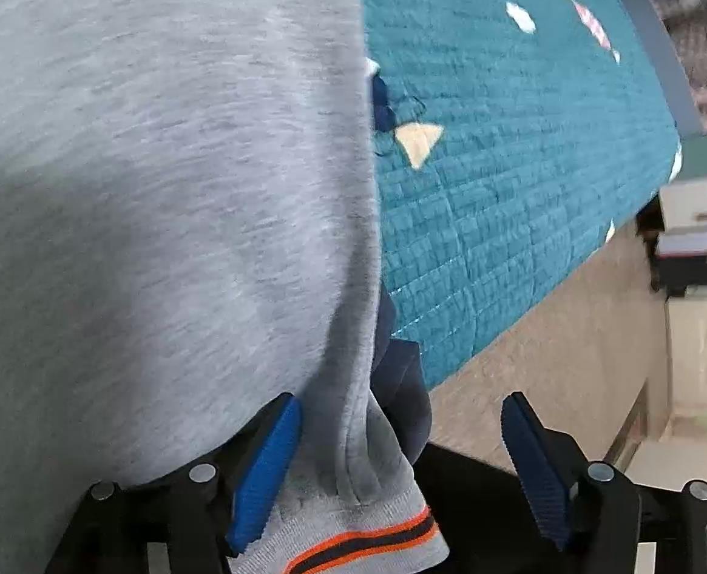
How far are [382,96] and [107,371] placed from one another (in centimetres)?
18.2

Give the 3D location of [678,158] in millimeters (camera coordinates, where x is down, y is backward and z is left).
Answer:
(-297, -544, -683)

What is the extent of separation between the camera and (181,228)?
103mm

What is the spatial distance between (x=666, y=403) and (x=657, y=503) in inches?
120.83

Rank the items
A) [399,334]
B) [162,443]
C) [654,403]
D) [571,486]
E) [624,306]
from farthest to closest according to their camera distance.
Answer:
[654,403] > [624,306] > [399,334] > [162,443] > [571,486]

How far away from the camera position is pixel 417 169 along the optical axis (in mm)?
196

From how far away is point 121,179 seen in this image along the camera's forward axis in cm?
9.4

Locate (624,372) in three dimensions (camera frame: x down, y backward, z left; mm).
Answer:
(394, -1389, -1258)

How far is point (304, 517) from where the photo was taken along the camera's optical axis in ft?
0.390

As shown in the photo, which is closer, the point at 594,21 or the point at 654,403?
the point at 594,21

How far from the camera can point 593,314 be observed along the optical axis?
1.178 meters

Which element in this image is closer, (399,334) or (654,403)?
(399,334)

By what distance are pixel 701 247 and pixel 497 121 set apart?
1.868 m

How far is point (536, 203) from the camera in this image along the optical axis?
0.818 feet

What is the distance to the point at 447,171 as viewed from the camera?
207mm

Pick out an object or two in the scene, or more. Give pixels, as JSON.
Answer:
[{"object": "grey sweatshirt", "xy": [130, 184]}]

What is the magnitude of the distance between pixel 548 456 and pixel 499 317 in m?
0.157

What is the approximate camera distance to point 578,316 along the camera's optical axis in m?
1.107
